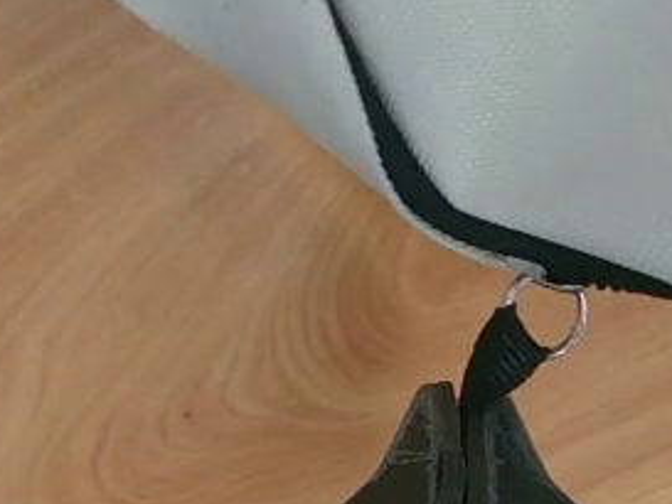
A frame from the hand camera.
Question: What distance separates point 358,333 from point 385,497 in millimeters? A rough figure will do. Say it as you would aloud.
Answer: Ninety-three millimetres.

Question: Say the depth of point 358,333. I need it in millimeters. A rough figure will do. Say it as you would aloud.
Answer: One hundred ninety-three millimetres.

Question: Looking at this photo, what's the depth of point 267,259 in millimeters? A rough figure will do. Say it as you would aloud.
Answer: One hundred ninety millimetres.

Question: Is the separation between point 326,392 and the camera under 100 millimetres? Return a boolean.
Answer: False

